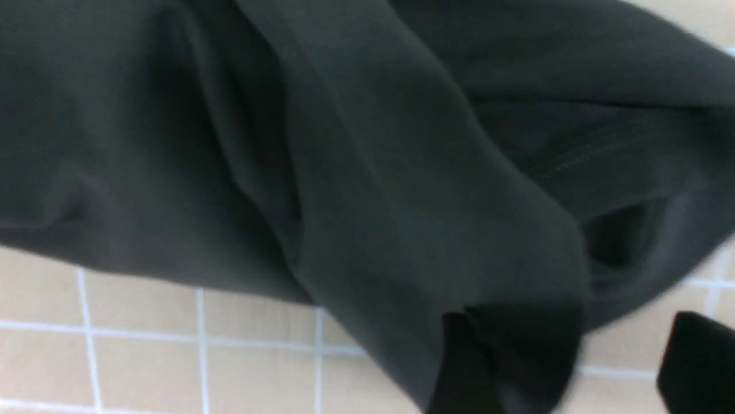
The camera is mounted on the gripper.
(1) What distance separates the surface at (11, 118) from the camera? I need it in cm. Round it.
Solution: Roughly 17 cm
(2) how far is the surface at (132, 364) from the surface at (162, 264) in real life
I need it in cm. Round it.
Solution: Roughly 6 cm
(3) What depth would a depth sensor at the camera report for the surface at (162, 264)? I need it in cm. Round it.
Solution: Roughly 19 cm
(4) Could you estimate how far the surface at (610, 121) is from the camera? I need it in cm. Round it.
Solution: Roughly 17 cm
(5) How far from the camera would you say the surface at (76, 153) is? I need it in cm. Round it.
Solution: Roughly 17 cm
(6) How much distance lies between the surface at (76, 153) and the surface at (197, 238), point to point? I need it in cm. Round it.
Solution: Roughly 5 cm
